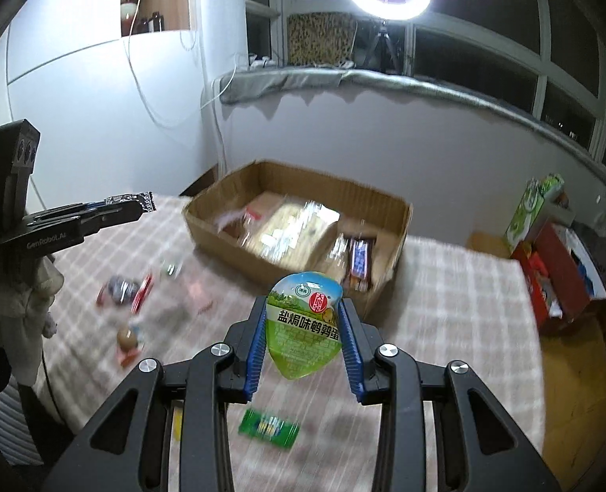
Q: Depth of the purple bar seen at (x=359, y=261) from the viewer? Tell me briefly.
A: Depth: 26.4 cm.
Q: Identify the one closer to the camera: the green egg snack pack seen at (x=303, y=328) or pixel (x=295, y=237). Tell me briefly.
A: Looks like the green egg snack pack seen at (x=303, y=328).
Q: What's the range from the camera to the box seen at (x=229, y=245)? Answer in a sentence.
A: I'd say 25.1 cm.
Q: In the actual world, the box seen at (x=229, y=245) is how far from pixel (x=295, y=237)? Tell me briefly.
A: Around 7.7 cm, point to point.
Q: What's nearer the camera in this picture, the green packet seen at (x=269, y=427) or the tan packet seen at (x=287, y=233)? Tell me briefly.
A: the green packet
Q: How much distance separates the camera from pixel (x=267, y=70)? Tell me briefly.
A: Depth: 62.4 cm.
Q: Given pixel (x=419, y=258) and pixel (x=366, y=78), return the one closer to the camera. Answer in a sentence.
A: That would be pixel (x=419, y=258).
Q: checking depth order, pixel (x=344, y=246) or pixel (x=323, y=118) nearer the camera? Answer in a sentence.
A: Pixel (x=344, y=246) is closest.
